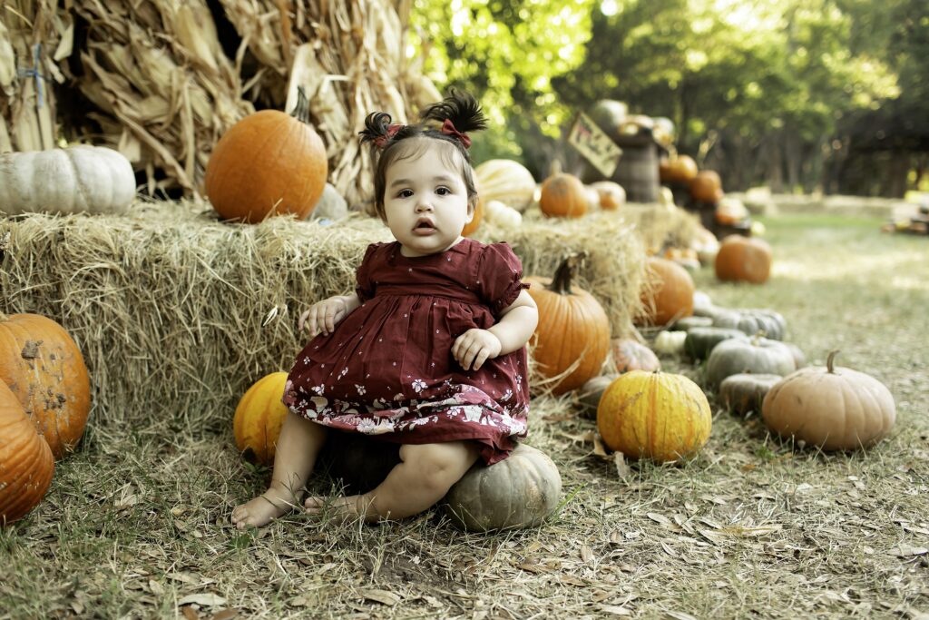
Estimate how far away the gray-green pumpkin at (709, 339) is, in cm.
365.8
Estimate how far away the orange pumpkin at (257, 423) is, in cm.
231.2
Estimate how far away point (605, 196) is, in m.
6.340
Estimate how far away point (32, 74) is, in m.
3.199
